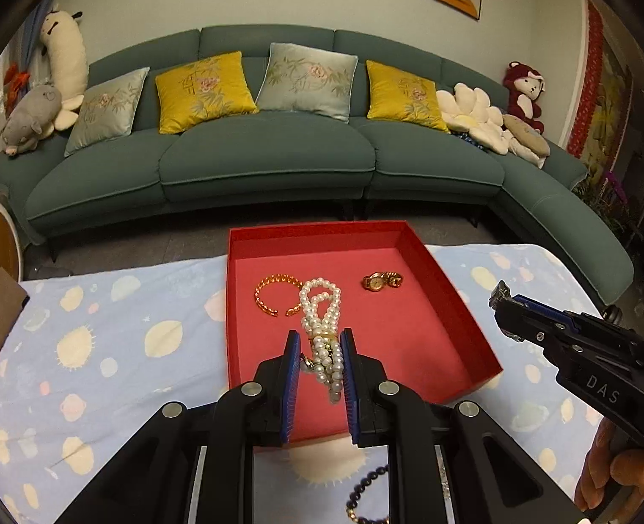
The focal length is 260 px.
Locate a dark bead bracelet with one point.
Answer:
[363, 497]

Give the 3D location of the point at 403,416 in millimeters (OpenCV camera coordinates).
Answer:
(22, 42, 60)

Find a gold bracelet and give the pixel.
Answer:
(275, 294)

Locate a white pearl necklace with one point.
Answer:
[323, 311]

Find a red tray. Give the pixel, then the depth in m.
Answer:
[468,328], 0.242 m

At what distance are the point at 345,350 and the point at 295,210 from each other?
3.535 ft

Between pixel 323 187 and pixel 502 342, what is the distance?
710 mm

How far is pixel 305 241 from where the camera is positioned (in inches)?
13.25

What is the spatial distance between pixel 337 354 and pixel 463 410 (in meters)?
0.060

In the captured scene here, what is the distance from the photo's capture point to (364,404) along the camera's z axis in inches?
2.70

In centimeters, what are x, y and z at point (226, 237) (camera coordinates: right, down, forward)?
(-36.9, -9.5, 96.4)

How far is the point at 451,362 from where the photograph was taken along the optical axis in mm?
248

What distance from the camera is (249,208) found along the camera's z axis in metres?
1.118

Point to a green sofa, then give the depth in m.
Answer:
[278,158], 0.736 m

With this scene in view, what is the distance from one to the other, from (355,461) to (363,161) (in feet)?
2.688

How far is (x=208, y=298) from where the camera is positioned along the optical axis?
0.280m

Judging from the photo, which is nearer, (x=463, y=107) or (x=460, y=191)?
(x=460, y=191)

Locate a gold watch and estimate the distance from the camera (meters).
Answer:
(380, 280), 0.314 meters

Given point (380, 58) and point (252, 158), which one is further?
point (380, 58)

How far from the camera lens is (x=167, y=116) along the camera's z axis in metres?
0.811

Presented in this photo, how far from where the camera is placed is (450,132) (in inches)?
42.49

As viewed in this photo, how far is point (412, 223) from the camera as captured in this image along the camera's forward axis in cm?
116.3
